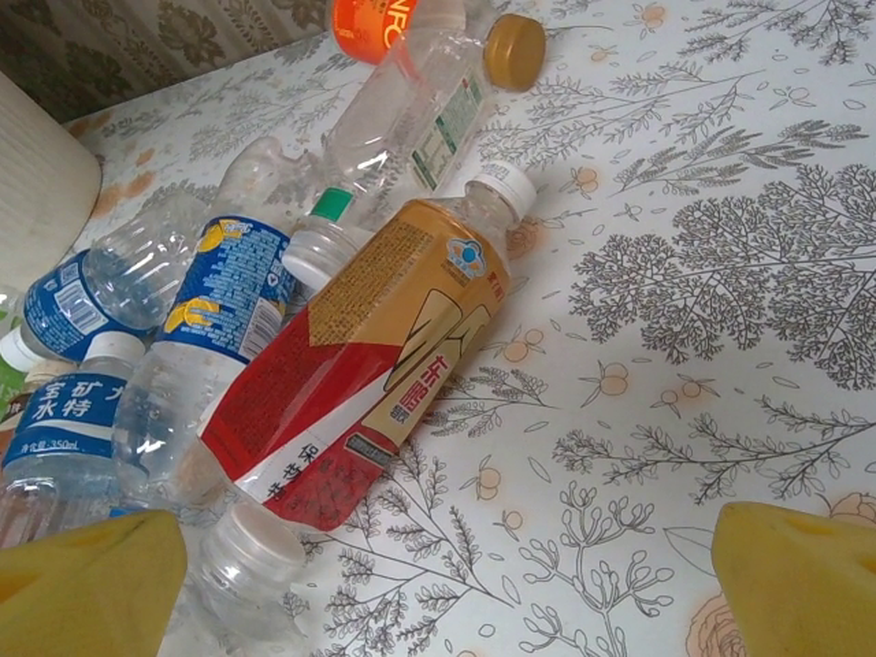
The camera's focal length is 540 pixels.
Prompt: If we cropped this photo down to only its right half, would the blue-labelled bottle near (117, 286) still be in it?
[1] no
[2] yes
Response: [1]

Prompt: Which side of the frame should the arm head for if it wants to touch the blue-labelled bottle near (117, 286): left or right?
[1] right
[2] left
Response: [2]

